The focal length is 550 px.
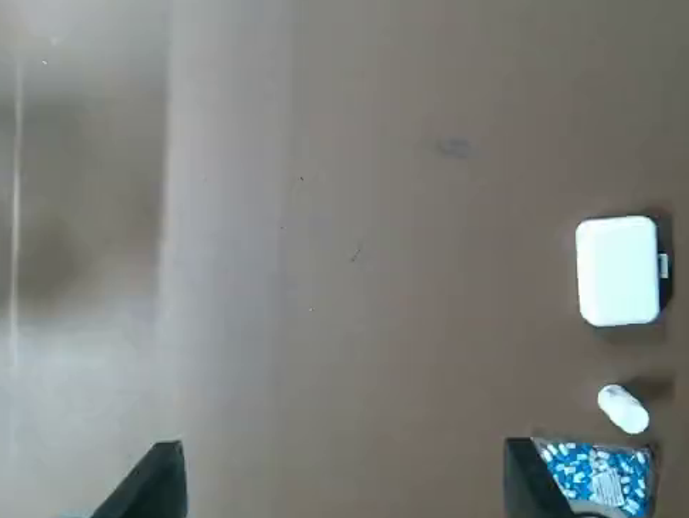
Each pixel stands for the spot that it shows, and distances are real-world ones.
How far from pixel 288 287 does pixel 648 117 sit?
41.6cm

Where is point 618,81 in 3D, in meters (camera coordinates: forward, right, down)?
(0.540, 0.281, -0.182)

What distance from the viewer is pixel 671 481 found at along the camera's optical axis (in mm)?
583

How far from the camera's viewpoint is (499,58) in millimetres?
550

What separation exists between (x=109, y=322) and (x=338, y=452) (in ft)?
0.95

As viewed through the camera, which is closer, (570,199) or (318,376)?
(570,199)

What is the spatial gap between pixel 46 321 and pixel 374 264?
0.37m

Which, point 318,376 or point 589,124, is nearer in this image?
point 589,124

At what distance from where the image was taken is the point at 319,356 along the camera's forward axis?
0.60 metres

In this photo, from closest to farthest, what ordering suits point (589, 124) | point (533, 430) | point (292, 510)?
point (589, 124)
point (533, 430)
point (292, 510)

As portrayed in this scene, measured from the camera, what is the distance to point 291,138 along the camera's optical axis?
22.83 inches

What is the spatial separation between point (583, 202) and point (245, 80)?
0.38 m

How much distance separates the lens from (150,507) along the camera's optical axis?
12.2 cm

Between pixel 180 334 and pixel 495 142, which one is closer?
pixel 495 142

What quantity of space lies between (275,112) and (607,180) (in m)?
0.35

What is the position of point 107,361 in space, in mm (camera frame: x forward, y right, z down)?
(630, -264, 114)

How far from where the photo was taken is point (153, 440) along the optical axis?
0.64m

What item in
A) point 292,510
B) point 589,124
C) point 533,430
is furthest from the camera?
point 292,510

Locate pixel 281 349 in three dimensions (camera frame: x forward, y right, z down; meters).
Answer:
(0.608, -0.068, 0.099)

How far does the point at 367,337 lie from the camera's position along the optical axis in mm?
597

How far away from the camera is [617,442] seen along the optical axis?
58.2cm

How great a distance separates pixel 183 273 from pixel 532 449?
0.53 m

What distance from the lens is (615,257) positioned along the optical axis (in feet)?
1.72
